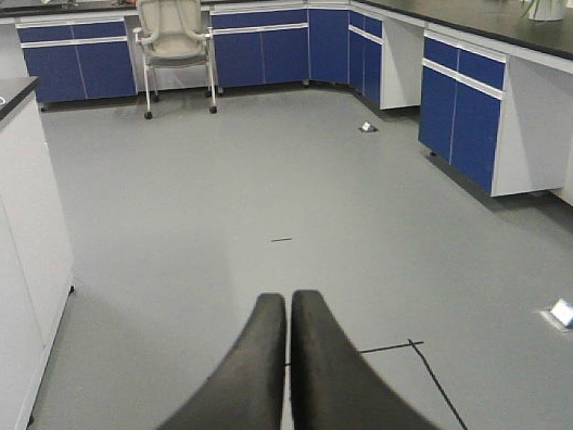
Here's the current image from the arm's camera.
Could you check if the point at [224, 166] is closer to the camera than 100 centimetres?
No.
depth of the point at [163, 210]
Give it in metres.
2.536
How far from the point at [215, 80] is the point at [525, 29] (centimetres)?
278.9
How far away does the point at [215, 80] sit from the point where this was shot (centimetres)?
438.9
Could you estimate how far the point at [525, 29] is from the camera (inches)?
82.4
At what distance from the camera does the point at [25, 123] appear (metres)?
1.560
